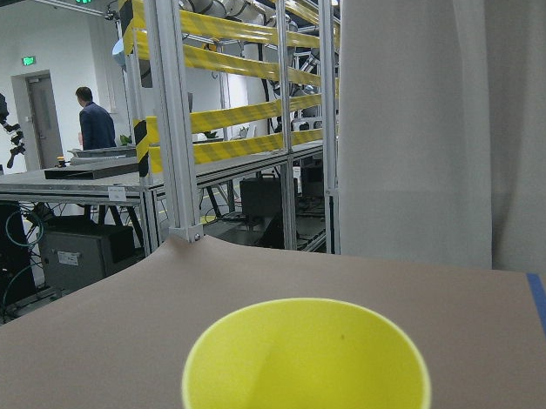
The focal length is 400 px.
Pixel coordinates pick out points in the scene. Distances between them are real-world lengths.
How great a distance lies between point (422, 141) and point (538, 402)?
78.3 cm

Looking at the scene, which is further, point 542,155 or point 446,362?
point 542,155

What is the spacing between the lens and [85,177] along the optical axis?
169.6cm

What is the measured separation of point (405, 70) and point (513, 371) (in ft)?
2.650

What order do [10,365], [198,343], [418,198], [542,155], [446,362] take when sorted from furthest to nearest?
[418,198]
[542,155]
[10,365]
[446,362]
[198,343]

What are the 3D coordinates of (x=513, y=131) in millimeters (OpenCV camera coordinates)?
(512, -155, 863)

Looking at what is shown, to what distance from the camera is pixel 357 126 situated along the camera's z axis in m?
1.005

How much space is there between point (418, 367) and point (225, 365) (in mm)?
65

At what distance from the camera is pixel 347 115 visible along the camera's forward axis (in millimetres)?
1011

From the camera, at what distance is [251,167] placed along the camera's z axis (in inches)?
75.87

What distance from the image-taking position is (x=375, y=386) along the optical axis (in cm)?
14.2

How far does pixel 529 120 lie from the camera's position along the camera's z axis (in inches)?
33.03

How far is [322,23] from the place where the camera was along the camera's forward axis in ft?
3.420

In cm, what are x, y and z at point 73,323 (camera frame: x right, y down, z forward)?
(-18.0, 10.7, 36.2)

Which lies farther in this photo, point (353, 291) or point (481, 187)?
point (481, 187)

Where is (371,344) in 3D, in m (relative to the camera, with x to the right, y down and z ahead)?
(0.035, 0.050, 0.144)

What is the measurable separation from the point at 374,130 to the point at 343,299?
0.697 metres

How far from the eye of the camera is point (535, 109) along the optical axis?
829 mm

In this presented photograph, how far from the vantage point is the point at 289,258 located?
486mm

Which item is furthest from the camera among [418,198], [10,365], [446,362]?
[418,198]

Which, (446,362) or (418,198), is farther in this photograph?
(418,198)

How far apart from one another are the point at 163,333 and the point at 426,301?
22.8cm
